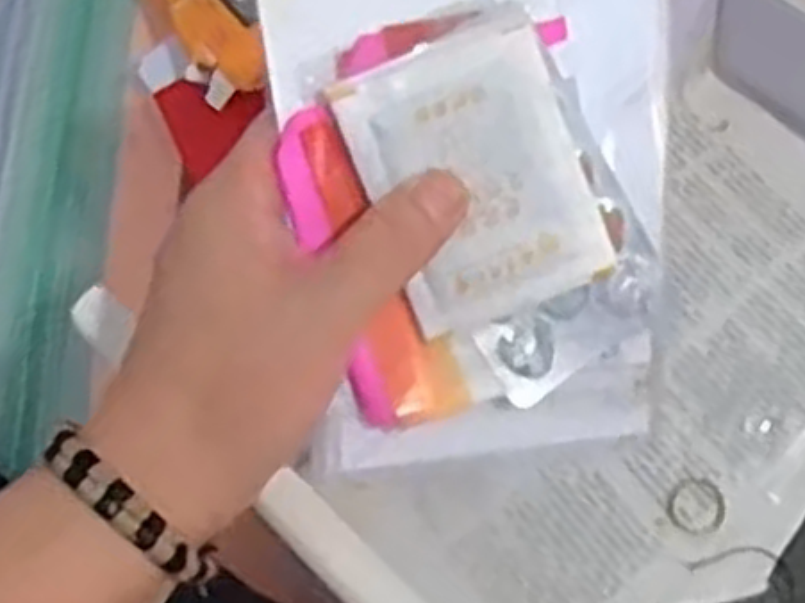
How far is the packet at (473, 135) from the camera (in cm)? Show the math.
Edge pixels: (421, 45), (532, 310)
Physical size ≈ 8.3 cm
Size in pixels = sqrt((532 - 421)^2 + (310 - 45)^2) = 287 px
Focal length ≈ 1220 px
Depth = focal length * physical size / size in pixels = 1220 * 8.3 / 287 = 35.3 cm
